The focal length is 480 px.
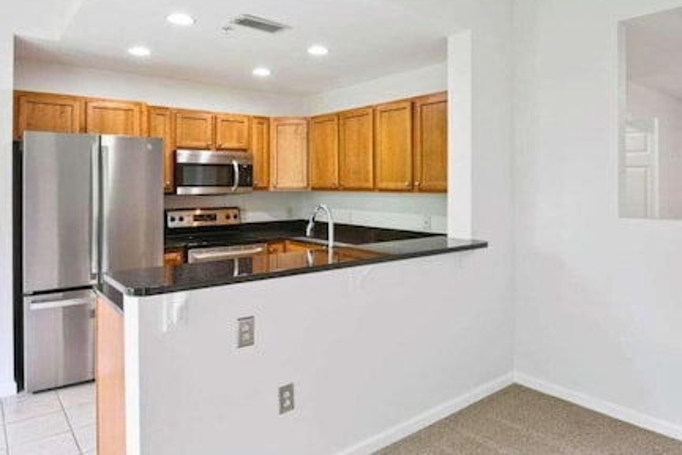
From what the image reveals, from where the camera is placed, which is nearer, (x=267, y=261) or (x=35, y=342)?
(x=267, y=261)

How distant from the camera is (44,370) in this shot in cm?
355

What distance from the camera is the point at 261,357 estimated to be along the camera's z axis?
2.22 m

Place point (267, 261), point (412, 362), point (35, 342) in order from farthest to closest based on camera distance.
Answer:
1. point (35, 342)
2. point (412, 362)
3. point (267, 261)

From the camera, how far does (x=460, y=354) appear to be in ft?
10.4

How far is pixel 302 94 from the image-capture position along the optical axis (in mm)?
5626

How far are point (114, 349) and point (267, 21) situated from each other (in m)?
2.11

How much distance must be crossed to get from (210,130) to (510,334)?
10.9 feet

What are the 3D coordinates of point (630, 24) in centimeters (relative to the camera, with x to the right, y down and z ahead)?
(186, -130, 289)

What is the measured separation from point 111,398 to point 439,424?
184 cm

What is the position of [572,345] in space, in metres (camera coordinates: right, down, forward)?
(1.57, 0.79, 3.25)

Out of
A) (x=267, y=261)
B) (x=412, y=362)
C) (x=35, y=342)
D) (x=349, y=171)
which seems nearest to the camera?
(x=267, y=261)

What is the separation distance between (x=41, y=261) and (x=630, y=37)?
4457 mm

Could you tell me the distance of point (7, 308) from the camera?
3.45 meters

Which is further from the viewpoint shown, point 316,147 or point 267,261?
point 316,147

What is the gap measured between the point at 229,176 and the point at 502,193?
8.74ft

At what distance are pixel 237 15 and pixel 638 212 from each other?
15.7 ft

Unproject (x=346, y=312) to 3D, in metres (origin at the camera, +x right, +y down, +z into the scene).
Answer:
(0.03, 0.43, 2.52)

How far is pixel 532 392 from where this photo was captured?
3421 millimetres

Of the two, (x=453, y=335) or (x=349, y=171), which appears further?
(x=349, y=171)

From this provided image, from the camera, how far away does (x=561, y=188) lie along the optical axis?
321 cm

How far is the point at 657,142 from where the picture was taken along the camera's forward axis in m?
5.29

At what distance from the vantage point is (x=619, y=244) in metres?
2.95
